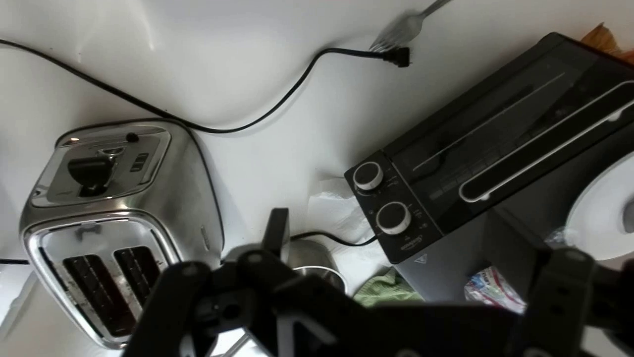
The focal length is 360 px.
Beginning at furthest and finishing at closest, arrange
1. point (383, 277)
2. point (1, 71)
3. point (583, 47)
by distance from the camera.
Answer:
point (383, 277)
point (583, 47)
point (1, 71)

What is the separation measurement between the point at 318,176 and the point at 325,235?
13.0cm

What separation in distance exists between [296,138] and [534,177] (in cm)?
31.2

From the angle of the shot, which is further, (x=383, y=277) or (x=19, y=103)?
(x=383, y=277)

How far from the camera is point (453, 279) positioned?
0.457 m

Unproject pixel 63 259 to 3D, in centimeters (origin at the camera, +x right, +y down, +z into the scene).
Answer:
(-25.7, 7.9, 36.6)

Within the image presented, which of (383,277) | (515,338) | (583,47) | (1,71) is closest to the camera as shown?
(515,338)

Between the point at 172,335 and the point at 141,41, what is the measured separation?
44.1 centimetres

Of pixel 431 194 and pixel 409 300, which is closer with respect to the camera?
pixel 431 194

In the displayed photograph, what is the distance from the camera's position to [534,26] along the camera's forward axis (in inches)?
20.23

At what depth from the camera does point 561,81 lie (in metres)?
0.455

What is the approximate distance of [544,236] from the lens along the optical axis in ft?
1.474

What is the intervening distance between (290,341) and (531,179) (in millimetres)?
382

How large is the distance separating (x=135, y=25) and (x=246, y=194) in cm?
27.7

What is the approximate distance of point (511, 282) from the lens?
0.137 m

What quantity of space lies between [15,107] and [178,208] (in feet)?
0.836

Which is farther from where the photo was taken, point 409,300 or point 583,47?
point 409,300

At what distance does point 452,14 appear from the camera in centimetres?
48.4

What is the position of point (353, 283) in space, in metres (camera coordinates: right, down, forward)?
(0.072, 0.215, 0.757)

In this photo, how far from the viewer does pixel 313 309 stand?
0.282 feet

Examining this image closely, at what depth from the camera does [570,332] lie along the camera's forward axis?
76 mm

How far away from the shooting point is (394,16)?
471mm

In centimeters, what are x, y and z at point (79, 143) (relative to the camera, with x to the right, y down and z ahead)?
(-28.7, -4.4, 43.5)
